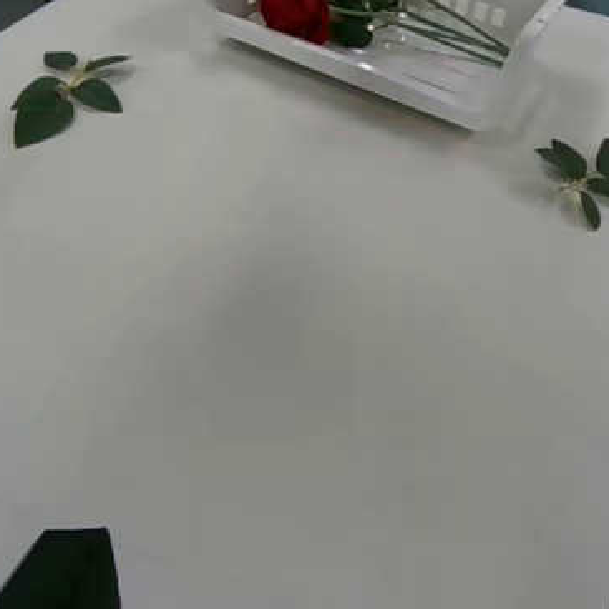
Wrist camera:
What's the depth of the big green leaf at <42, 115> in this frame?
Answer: Close to 58.3 cm.
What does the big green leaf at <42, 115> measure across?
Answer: 5.2 cm, roughly.
